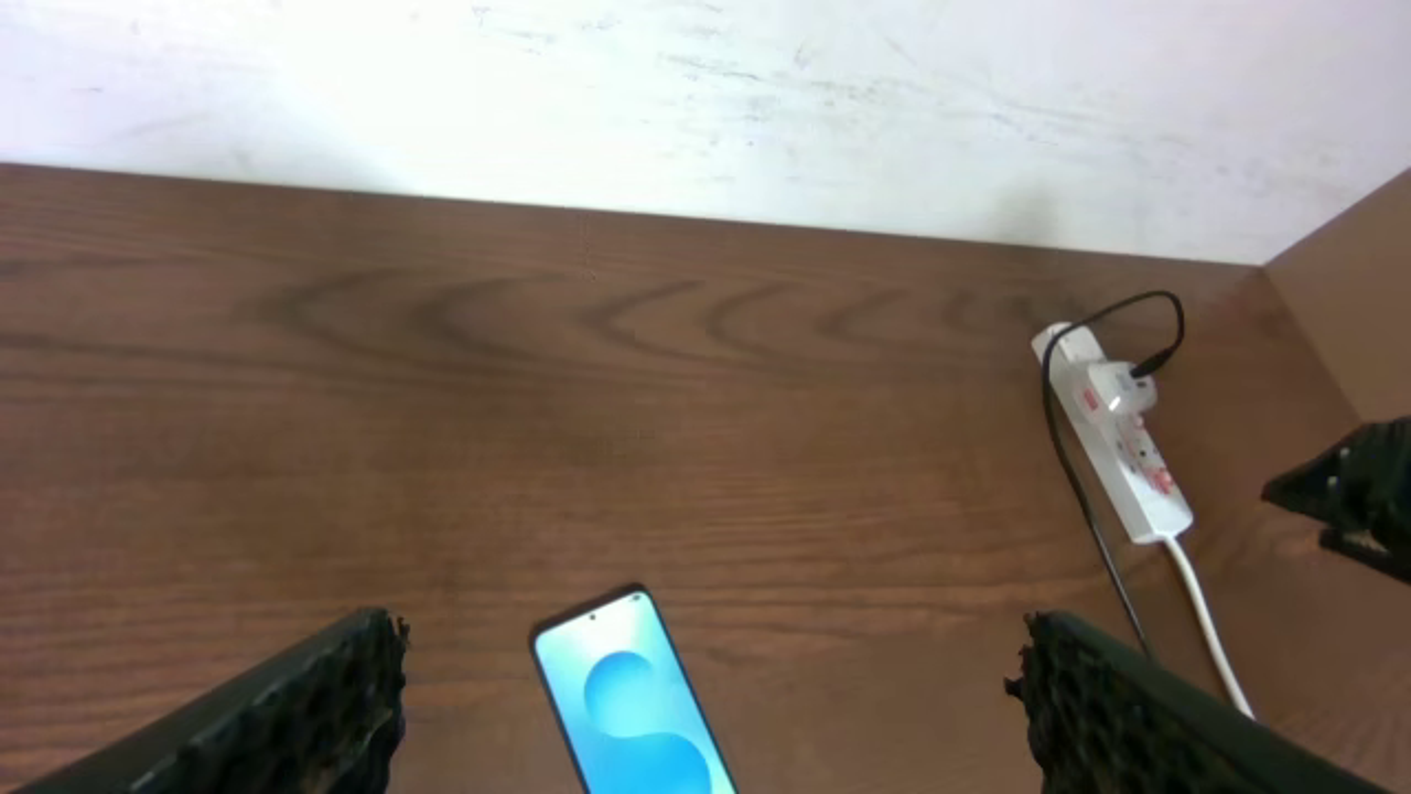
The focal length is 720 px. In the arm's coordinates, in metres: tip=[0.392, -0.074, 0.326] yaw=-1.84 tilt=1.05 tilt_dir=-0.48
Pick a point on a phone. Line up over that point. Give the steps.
Phone: at (633, 726)
Going straight down, the gripper lands at: (476, 786)
Error right in the picture ≈ 0.077 m
Error up in the picture ≈ 0.032 m
Picture right, in the arm's axes = (cos(yaw), sin(yaw)) = (cos(-1.84), sin(-1.84)) = (-0.266, -0.964)
Picture up, in the arm's axes = (-sin(yaw), cos(yaw)) = (0.964, -0.266)
Move = error right × picture right + error up × picture up = 0.077 × (-0.266, -0.964) + 0.032 × (0.964, -0.266) = (0.010, -0.083) m
New position = tip + move = (0.392, -0.074) + (0.010, -0.083) = (0.402, -0.157) m
Length of the move = √(0.010² + (-0.083)²) = 0.084 m
Lined up before the move (within 0.02 m)? 0.084 ≥ 0.02, so no
